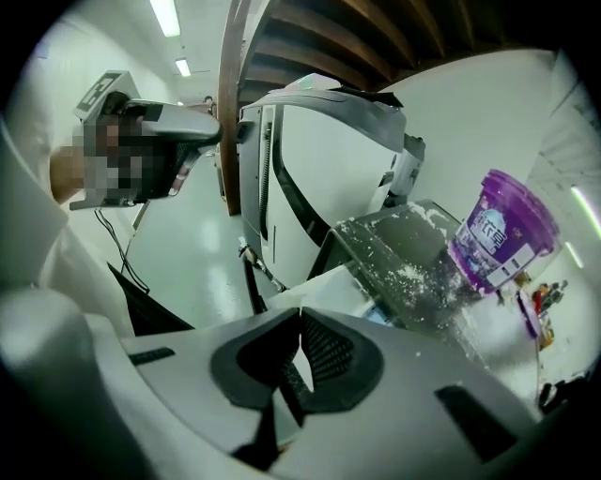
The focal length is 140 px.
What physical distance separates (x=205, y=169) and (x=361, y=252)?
3113 millimetres

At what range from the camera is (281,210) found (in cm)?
50.1

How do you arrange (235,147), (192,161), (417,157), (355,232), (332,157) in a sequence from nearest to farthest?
(192,161) → (355,232) → (332,157) → (417,157) → (235,147)

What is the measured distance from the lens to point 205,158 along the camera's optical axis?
2.593 metres

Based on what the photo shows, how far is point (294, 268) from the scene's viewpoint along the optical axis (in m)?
0.621

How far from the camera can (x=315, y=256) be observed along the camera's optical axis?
0.515 metres

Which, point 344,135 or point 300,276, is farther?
point 300,276

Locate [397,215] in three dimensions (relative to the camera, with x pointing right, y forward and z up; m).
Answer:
(0.189, 0.240, 0.043)

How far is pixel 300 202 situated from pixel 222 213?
1405 millimetres

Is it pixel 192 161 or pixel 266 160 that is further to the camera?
pixel 266 160

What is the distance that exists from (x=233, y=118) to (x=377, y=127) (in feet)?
3.981

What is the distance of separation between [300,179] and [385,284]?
14.24 inches

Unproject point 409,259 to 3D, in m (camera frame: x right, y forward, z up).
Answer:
(0.144, 0.157, -0.029)

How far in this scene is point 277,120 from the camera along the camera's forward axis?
350mm

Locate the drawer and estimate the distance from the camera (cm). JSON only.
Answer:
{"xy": [323, 280], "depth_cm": 17.2}

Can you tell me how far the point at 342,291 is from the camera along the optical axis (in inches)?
6.53

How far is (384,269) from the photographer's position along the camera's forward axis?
139 millimetres

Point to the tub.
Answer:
(503, 231)

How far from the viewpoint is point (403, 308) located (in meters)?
0.106
